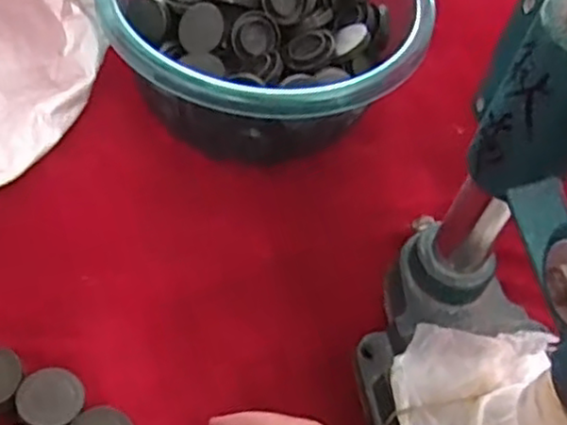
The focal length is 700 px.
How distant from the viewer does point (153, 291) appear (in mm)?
406

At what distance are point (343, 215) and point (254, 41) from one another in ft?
0.421

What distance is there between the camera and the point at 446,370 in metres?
0.360

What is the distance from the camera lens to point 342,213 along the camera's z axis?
457 millimetres

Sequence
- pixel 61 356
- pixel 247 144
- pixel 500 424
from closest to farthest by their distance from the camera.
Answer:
1. pixel 500 424
2. pixel 61 356
3. pixel 247 144

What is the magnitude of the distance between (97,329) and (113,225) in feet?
0.219

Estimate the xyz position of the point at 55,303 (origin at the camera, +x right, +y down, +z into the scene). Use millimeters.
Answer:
(-131, 53, 393)

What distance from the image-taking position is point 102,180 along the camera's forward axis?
437mm

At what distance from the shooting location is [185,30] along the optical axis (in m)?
0.447

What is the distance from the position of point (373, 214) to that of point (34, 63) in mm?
264

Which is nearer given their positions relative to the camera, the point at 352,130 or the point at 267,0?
the point at 267,0

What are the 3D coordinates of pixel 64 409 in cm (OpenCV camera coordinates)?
(-11.0, 9.9, 34.5)

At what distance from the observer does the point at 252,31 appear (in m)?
0.458

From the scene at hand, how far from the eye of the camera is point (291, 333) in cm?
39.6

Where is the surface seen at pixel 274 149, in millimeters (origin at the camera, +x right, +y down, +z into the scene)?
(-6, -40, 445)

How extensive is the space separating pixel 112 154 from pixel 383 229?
181 mm

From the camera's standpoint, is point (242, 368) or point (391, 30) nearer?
point (242, 368)

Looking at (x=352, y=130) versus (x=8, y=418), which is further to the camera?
(x=352, y=130)

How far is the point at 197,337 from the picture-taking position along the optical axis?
1.293 ft

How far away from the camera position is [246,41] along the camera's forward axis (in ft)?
1.492

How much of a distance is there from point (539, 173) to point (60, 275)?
263 millimetres

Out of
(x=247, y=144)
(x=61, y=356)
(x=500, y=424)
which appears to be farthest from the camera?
(x=247, y=144)

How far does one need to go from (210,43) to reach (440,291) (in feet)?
0.674
